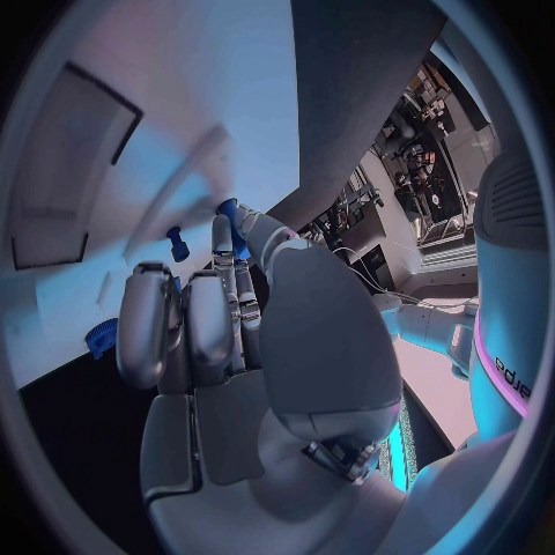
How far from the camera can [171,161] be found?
2.54 inches

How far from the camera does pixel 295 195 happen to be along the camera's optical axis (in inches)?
9.96

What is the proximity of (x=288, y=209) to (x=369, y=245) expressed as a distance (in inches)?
53.23

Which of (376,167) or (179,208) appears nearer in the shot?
(179,208)

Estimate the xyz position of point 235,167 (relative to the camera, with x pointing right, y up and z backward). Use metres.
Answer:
(-0.029, 0.066, -0.104)

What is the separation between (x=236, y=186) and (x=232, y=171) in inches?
0.74

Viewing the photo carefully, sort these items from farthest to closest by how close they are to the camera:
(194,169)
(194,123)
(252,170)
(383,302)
1. (383,302)
2. (252,170)
3. (194,169)
4. (194,123)

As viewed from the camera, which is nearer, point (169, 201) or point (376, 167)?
point (169, 201)

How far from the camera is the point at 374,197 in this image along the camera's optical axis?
4.057ft

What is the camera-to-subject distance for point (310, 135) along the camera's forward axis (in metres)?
0.127

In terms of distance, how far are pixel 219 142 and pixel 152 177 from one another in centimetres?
4.2

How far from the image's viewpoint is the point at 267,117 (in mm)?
82

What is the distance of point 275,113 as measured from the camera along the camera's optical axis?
0.082 m

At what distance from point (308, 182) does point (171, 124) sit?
0.224 meters

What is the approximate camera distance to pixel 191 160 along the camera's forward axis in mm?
73

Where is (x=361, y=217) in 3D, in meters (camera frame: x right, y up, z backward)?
(0.837, 0.452, -1.303)

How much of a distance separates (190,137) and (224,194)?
0.195 feet

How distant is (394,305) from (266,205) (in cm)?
41.7

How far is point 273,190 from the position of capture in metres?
0.182

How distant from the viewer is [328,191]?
368 mm

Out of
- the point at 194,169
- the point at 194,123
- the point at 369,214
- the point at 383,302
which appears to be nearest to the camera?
the point at 194,123

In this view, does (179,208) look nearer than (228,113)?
No

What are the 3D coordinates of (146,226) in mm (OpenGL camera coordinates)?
(-87, 28, -84)
